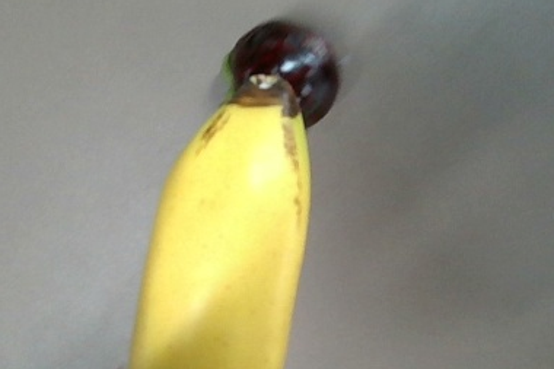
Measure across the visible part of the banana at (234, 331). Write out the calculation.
Physical size: about 3.5 cm
Edge pixels: (138, 317), (288, 339)
Apparent size = sqrt((288 - 138)^2 + (339 - 317)^2) = 152 px
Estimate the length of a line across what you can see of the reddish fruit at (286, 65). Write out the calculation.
Physical size: about 5.9 cm
Edge pixels: (238, 41), (336, 91)
Apparent size = sqrt((336 - 238)^2 + (91 - 41)^2) = 110 px
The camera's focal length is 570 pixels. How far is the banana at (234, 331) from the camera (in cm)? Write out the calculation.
Distance from the camera = focal length * physical size / apparent size = 570 * 3.5 / 152 = 13.1 cm
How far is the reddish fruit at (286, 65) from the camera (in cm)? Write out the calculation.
Distance from the camera = focal length * physical size / apparent size = 570 * 5.9 / 110 = 30.6 cm
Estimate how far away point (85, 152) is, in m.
0.362
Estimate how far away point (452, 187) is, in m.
0.342
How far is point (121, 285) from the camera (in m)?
0.376
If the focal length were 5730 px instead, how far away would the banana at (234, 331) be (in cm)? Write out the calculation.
Distance from the camera = focal length * physical size / apparent size = 5730 * 3.5 / 152 = 131.9 cm
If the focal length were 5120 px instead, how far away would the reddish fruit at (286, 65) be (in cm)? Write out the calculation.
Distance from the camera = focal length * physical size / apparent size = 5120 * 5.9 / 110 = 274.6 cm
